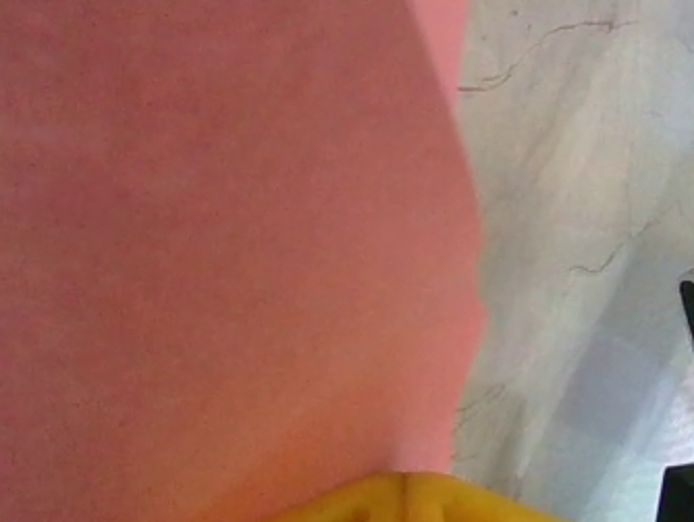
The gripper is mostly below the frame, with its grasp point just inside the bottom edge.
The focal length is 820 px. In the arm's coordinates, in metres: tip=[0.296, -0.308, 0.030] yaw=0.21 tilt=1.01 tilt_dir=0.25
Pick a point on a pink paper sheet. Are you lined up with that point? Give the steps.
Pink paper sheet: pixel (92, 61)
Spot straight below the gripper: (328, 484)
Offset right in the picture ≈ -0.024 m
Offset up in the picture ≈ 0.056 m
Picture right, in the arm's axes = (cos(yaw), sin(yaw)) = (cos(0.21), sin(0.21)) = (0.978, 0.208)
Picture up, in the arm's axes = (-sin(yaw), cos(yaw)) = (-0.208, 0.978)
Move = offset right * picture right + offset up * picture up = -0.024 * (0.978, 0.208) + 0.056 * (-0.208, 0.978) = (-0.035, 0.050) m
New position = tip + move = (0.296, -0.308) + (-0.035, 0.050) = (0.261, -0.258) m
Length of the move = sqrt((-0.035)^2 + 0.050^2) = 0.061 m
Lined up (within 0.02 m)? 0.061 >= 0.02, so no
